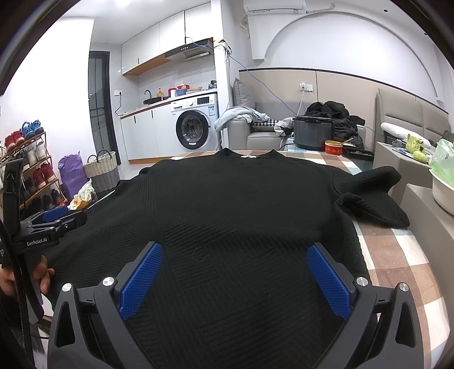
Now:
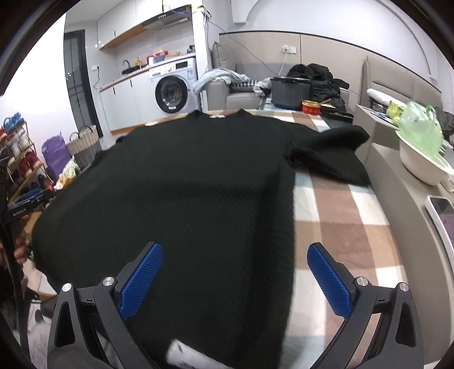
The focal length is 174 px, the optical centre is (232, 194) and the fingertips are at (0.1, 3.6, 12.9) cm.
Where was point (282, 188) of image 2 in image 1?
[349, 239]
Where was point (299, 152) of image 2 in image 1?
[349, 199]
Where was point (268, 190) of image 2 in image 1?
[325, 239]
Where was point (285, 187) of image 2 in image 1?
[351, 238]
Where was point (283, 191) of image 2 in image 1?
[350, 242]
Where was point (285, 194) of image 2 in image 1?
[353, 245]
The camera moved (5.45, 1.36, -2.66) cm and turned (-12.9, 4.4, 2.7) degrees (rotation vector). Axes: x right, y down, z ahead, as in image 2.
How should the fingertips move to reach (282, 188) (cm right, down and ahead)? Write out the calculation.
Match in image 1: (349, 239)
Lens distortion: too large to triangulate
Estimated depth ≈ 19.7 cm
Right of the camera = (x - centre x) × depth / focal length = (282 - 232) × 19.7 / 174 = 5.7 cm
Down from the camera = (y - centre y) × depth / focal length = (188 - 194) × 19.7 / 174 = -0.7 cm
Offset = (right, down, depth) - fingertips = (5.7, -0.7, 19.7) - (0.1, 3.6, 12.9) = (5.6, -4.3, 6.8) cm
Between the fingers? no
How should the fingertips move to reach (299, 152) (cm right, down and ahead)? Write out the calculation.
Match in image 1: (349, 199)
Lens distortion: too large to triangulate
Estimated depth ≈ 27.2 cm
Right of the camera ≈ 11.3 cm
Down from the camera ≈ -7.0 cm
Offset = (right, down, depth) - fingertips = (11.3, -7.0, 27.2) - (0.1, 3.6, 12.9) = (11.2, -10.6, 14.3) cm
Between the fingers? no
